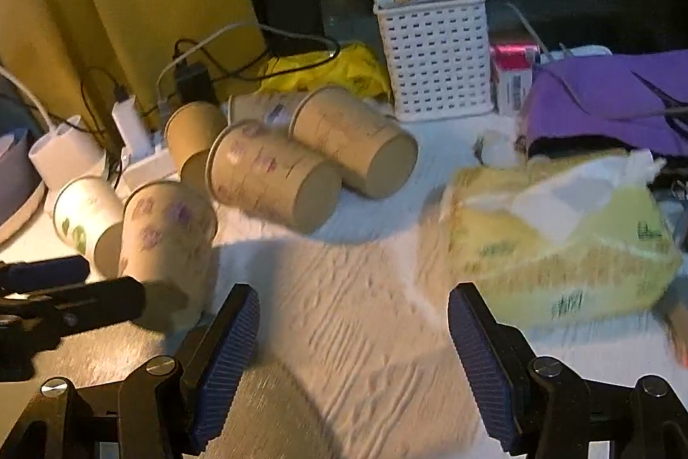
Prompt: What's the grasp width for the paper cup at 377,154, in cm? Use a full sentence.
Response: The true width of the paper cup at 377,154 is 4.8 cm.

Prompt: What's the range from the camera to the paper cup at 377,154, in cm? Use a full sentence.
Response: Measured from the camera, the paper cup at 377,154 is 26.4 cm away.

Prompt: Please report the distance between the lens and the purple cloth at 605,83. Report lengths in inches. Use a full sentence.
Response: The purple cloth at 605,83 lies at roughly 11.5 in from the camera.

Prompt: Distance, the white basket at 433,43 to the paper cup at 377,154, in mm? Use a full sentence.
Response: In the real scene, the white basket at 433,43 and the paper cup at 377,154 are separated by 135 mm, point to point.

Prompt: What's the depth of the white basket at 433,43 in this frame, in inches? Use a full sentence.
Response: The estimated depth of the white basket at 433,43 from the camera is 12.8 in.

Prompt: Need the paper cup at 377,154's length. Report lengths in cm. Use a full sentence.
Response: At its longest, the paper cup at 377,154 measures roughly 10.2 cm.

